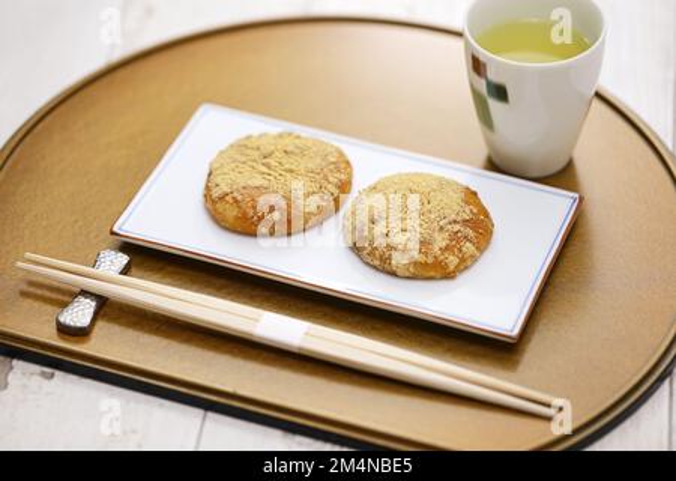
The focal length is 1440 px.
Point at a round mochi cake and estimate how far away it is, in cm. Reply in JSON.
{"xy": [277, 184], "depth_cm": 60.9}
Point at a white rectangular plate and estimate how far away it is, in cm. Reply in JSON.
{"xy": [323, 244], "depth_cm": 59.8}
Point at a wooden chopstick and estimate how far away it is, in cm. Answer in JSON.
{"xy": [310, 344], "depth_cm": 56.0}
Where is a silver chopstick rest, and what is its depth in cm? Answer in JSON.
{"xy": [89, 301], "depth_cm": 58.9}
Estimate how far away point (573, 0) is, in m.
0.622
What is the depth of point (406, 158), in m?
0.630
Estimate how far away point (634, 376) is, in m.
0.552
